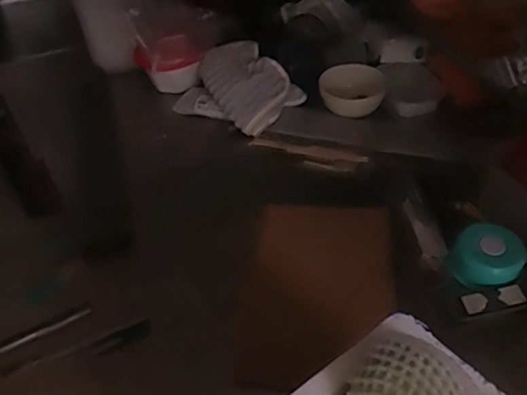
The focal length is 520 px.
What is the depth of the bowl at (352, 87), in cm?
91.2
